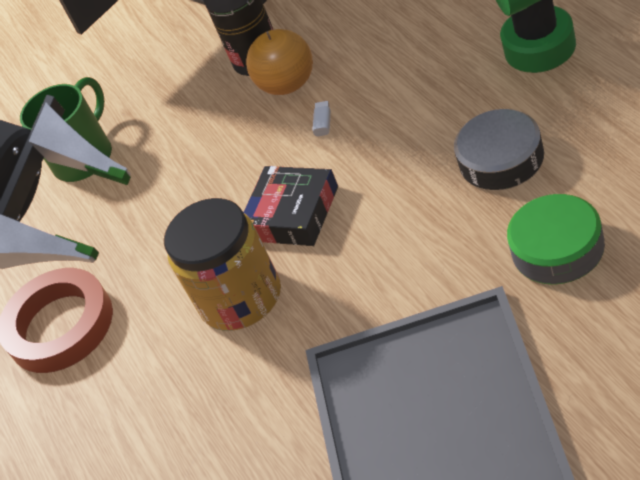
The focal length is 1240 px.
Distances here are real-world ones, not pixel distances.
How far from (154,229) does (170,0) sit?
1.303 feet

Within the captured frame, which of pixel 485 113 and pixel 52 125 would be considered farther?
pixel 485 113

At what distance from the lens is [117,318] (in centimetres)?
125.0

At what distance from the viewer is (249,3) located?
4.505ft

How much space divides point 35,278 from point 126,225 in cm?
11.4

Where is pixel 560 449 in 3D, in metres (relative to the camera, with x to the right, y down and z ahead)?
(0.194, 0.169, 1.000)

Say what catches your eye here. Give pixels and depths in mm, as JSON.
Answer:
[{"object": "jar", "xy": [222, 264], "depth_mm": 1128}, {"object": "box", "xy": [291, 204], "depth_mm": 1244}]

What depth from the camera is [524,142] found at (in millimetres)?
1198

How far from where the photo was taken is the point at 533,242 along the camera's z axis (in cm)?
111.5

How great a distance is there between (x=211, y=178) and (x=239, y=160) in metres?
0.036

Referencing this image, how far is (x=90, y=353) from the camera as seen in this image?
122.9cm

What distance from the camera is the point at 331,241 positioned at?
1.234m

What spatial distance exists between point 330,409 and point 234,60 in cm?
49.8

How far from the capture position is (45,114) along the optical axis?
2.723ft

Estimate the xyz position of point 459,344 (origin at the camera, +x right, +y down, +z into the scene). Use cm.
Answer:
(12.4, 9.3, 110.5)

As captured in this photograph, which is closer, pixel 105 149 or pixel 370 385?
pixel 370 385

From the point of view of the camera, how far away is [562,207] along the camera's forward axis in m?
1.131

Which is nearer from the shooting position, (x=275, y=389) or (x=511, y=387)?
(x=511, y=387)
